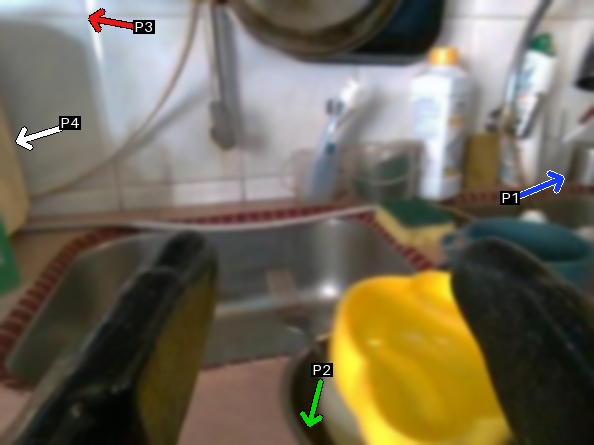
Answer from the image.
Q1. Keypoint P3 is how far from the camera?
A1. 0.584 m

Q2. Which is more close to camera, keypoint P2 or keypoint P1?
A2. Keypoint P2

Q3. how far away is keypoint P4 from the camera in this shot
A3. 0.610 m

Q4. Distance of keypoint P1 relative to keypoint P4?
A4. 0.886 m

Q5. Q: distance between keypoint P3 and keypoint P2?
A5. 0.591 m

